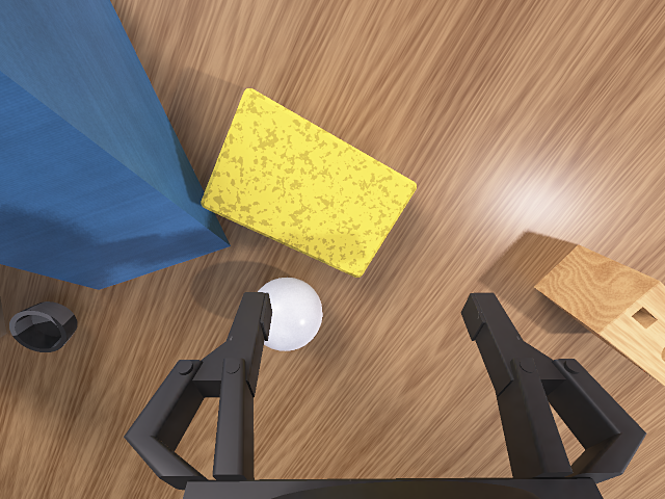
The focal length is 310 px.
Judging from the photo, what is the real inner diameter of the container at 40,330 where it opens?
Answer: 25 mm.
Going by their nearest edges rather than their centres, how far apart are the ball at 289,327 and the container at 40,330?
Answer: 115 mm.
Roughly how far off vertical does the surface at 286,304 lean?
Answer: 43 degrees.
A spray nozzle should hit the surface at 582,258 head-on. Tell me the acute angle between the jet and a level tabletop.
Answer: 0 degrees.
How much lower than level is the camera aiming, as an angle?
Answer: 67 degrees.
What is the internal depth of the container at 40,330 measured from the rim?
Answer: 10 mm.
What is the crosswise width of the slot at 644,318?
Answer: 7 mm.
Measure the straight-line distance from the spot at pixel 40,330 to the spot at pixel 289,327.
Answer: 169 mm.
